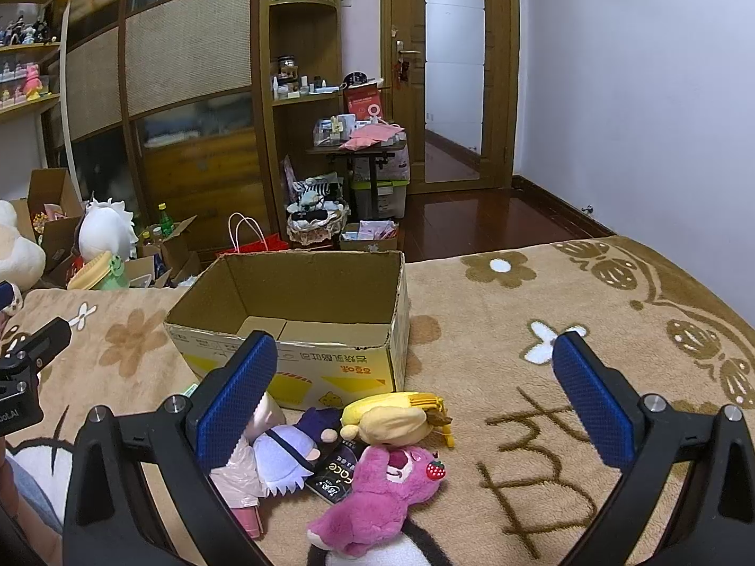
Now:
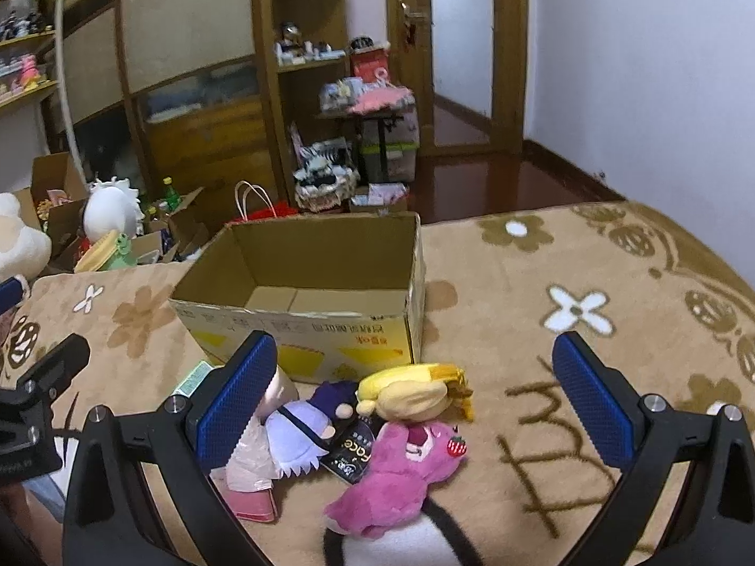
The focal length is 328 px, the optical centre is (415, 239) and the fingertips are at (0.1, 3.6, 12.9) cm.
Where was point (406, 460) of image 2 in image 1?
[387, 481]
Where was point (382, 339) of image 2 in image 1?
[365, 369]
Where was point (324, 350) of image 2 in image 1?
[311, 378]
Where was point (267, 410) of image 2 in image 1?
[255, 433]
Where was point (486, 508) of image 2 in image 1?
[466, 530]
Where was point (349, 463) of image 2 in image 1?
[333, 484]
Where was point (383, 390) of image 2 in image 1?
[364, 415]
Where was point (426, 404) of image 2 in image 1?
[406, 428]
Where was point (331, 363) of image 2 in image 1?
[318, 391]
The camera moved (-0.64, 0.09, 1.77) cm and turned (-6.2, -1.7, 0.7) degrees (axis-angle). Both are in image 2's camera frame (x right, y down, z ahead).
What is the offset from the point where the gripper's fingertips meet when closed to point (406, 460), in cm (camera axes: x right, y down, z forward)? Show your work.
In image 1: (387, 481)
Lens distortion: too large to triangulate
Depth ≈ 18.7 cm
Right of the camera ≈ -0.6 cm
Down from the camera ≈ 15.1 cm
From the fingertips = (right, down, depth) − fingertips = (-0.6, 15.1, 18.7) − (0.1, 3.6, 12.9) = (-0.7, 11.5, 5.8) cm
Between the fingers? no
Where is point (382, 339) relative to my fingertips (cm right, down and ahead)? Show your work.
In image 1: (365, 369)
Lens distortion: too large to triangulate
Depth ≈ 24.6 cm
Right of the camera ≈ -2.6 cm
Down from the camera ≈ 7.8 cm
From the fingertips = (right, down, depth) − fingertips = (-2.6, 7.8, 24.6) − (0.1, 3.6, 12.9) = (-2.7, 4.2, 11.7) cm
Between the fingers? no
